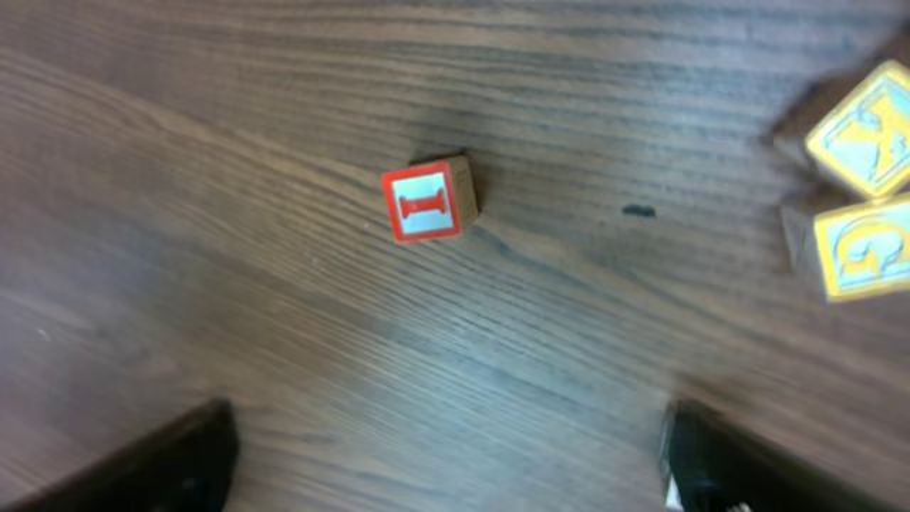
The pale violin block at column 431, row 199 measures 4 cm across.
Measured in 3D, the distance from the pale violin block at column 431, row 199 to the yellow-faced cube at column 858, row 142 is 14 cm.
